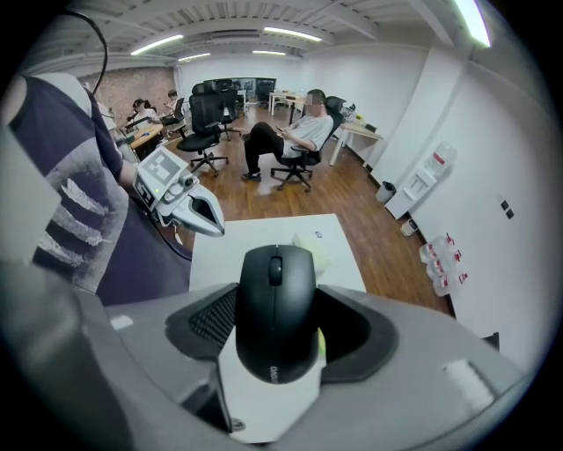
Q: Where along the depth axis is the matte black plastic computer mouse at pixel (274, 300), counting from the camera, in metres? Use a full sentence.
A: From where the picture was taken, the matte black plastic computer mouse at pixel (274, 300) is about 0.092 metres away.
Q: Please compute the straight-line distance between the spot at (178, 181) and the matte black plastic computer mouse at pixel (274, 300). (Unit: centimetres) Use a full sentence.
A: The matte black plastic computer mouse at pixel (274, 300) lies at a distance from the spot at (178, 181) of about 25.3 centimetres.
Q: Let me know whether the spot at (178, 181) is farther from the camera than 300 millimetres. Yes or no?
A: No.
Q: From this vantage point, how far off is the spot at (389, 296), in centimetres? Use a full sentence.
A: The spot at (389, 296) lies at roughly 106.8 centimetres from the camera.
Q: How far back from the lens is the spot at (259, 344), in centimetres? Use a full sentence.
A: The spot at (259, 344) is at a depth of 8.0 centimetres.
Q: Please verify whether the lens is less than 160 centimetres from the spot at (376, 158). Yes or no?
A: No.
